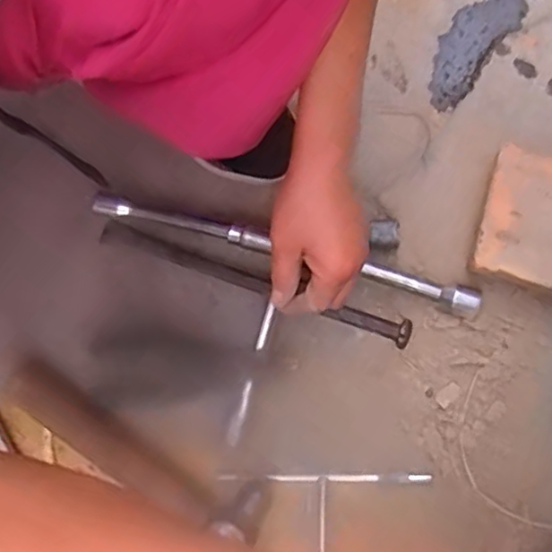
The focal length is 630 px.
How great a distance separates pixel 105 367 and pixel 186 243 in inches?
5.16

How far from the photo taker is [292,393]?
570mm

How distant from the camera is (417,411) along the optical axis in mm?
555

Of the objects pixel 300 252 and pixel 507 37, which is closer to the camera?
pixel 300 252

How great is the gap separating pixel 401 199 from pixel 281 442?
0.786 feet

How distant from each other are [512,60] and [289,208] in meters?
0.310

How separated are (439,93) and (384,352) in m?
0.253

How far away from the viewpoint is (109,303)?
62.3cm

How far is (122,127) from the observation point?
61.0 cm

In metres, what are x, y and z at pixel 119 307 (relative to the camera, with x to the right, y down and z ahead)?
(-0.143, 0.025, 0.620)

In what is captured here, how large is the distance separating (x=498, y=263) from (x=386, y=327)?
108 mm

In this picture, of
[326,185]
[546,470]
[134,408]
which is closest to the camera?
[326,185]

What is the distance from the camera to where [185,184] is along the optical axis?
2.019 ft

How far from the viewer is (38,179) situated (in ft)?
2.086

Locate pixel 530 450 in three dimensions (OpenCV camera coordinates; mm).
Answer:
(216, 144, 532)

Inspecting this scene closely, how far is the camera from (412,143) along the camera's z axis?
22.72 inches

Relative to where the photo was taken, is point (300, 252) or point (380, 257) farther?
point (380, 257)

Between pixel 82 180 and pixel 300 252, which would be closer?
pixel 300 252

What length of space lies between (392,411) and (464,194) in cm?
20.4

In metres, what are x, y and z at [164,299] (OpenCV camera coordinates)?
(-0.102, 0.018, 0.615)

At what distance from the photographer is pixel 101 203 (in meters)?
0.573

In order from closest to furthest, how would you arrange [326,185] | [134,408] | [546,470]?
[326,185] < [546,470] < [134,408]

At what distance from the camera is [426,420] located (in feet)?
1.809
